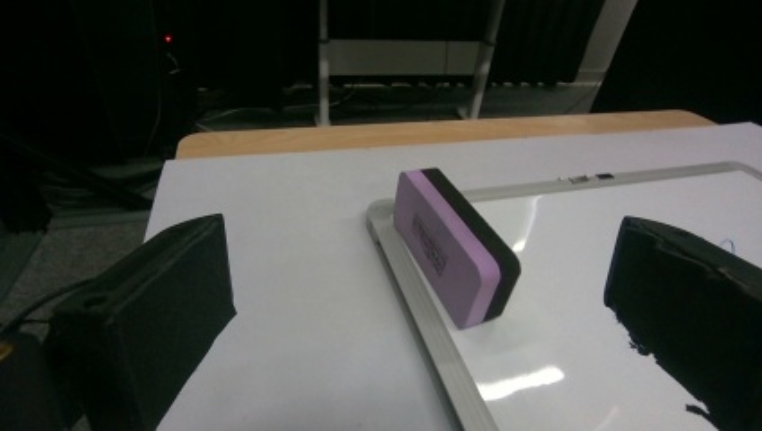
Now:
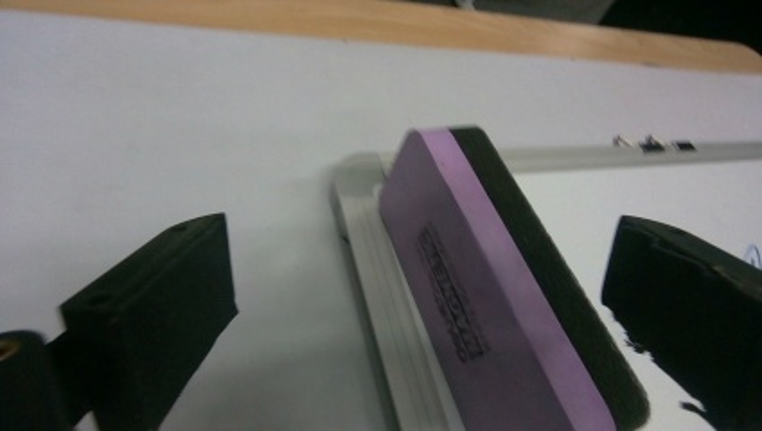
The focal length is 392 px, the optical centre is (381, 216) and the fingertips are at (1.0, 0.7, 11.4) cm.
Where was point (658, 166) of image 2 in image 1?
[585, 189]
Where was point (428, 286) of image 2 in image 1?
[420, 247]
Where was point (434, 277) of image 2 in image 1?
[421, 240]
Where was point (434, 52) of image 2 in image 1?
[425, 147]
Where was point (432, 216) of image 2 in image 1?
[416, 210]
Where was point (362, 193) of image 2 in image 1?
[384, 217]
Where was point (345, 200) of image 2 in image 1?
[375, 221]
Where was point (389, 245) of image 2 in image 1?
[401, 240]
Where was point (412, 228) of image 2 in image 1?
[408, 220]
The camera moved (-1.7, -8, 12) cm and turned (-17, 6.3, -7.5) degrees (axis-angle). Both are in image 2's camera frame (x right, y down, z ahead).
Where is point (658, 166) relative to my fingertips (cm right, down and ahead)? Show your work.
Match in image 1: (585, 189)
Lens distortion: small
Corrected for the turn = (585, 189) rotated by (17, -6.3, 7.5) degrees = (552, 96)
Shift in x = 552 - 658 = -106 px
Pixels from centre = 552 - 381 = 171 px
Depth = (focal length * move right - pixels from centre * move ahead) / shift = (392 * (-1.7) - 171 * 12) / (-106) = (-666.4 - 2052) / (-106) = -2718.4 / (-106) = 25.6 cm
Right of the camera ≈ 18.3 cm
Down from the camera ≈ -3.3 cm
From the fingertips = (right, down, depth) - fingertips = (18.3, -3.3, 25.6) - (1.0, 0.7, 11.4) = (17.3, -4.0, 14.2) cm
Is that point where the fingertips would close? no
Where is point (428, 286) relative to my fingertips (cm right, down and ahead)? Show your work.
Match in image 1: (420, 247)
Lens distortion: small
Corrected for the turn = (420, 247) rotated by (17, -6.3, 7.5) degrees = (380, 132)
Shift in y = 132 - 286 = -154 px
Pixels from centre = 132 - 216 = -84 px
Depth = (focal length * move down - pixels from centre * move ahead) / shift = (392 * (-8) - (-84) * 12) / (-154) = (-3136 - (-1008)) / (-154) = -2128 / (-154) = 13.8 cm
Right of the camera = (x - centre x) * depth / focal length = (428 - 381) * 13.8 / 392 = 1.7 cm
Down from the camera = (y - centre y) * depth / focal length = (286 - 216) * 13.8 / 392 = 2.5 cm
From the fingertips = (right, down, depth) - fingertips = (1.7, 2.5, 13.8) - (1.0, 0.7, 11.4) = (0.7, 1.8, 2.4) cm
Is that point where the fingertips would close? no
